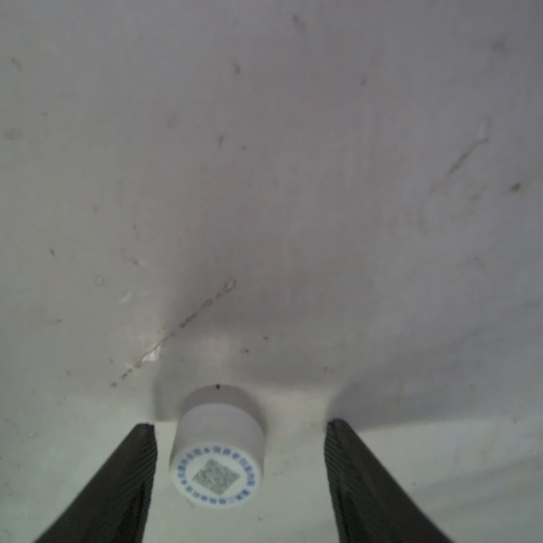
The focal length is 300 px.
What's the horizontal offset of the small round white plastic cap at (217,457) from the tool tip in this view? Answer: 7 mm left
